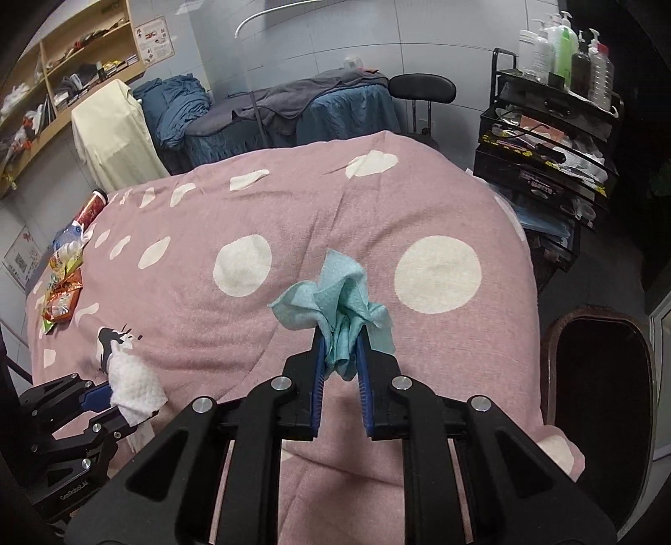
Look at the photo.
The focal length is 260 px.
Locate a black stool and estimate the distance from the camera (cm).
column 421, row 90, 86.5 cm

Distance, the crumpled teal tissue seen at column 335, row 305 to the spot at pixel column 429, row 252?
~11.8 cm

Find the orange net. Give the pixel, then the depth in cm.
I can't find the orange net in this picture.

